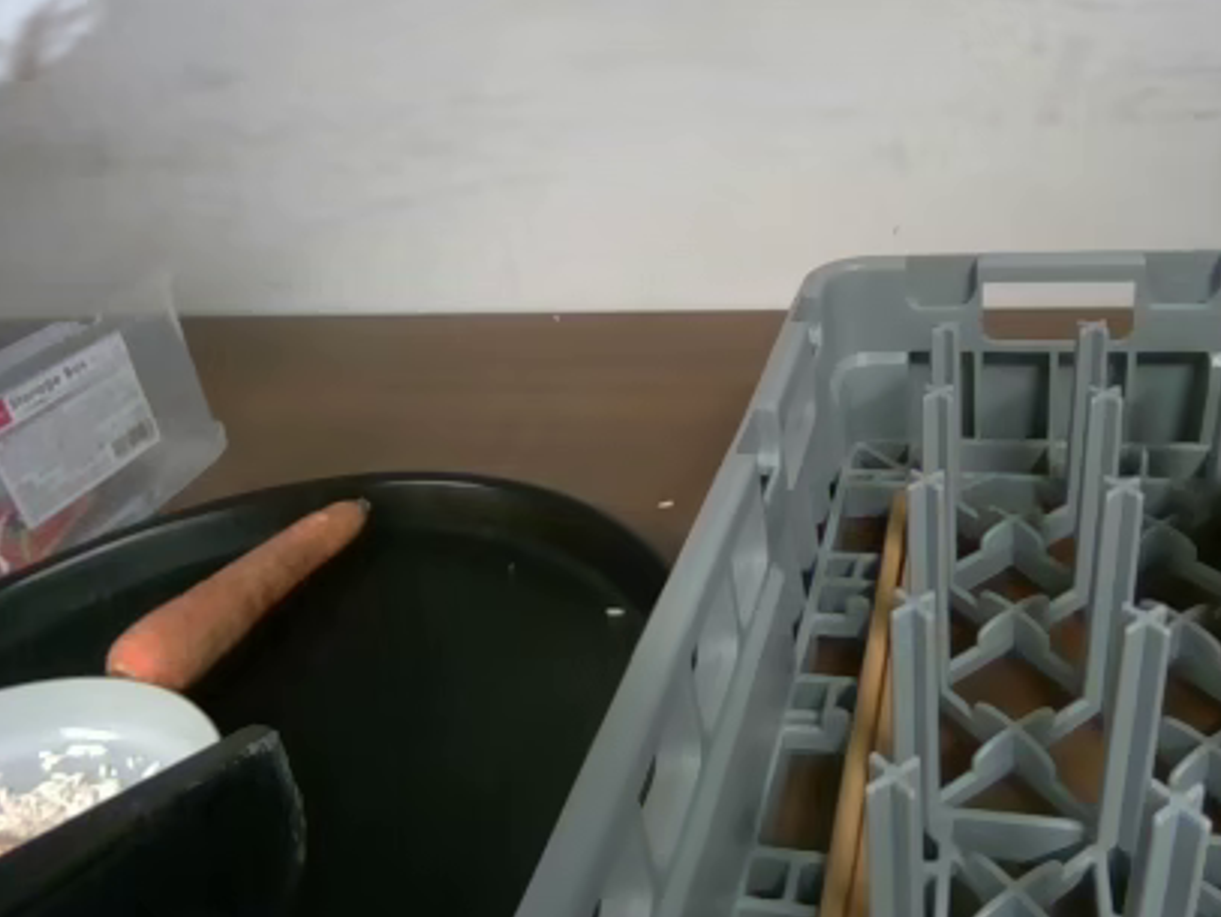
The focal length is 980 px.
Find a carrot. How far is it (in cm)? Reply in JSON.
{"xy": [175, 641], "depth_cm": 35.9}
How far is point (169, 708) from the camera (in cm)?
32.8
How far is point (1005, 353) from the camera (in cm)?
42.2
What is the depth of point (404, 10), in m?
0.60
